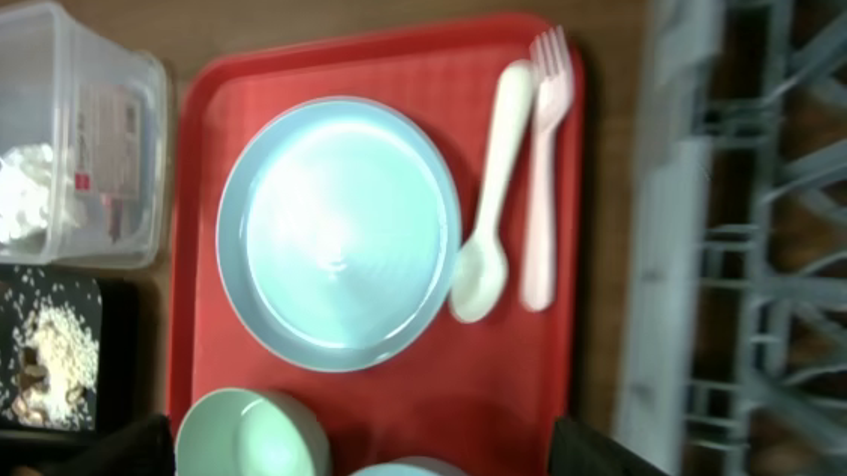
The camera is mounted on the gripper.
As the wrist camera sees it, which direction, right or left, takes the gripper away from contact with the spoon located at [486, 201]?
left

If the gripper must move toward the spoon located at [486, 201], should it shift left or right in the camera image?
right

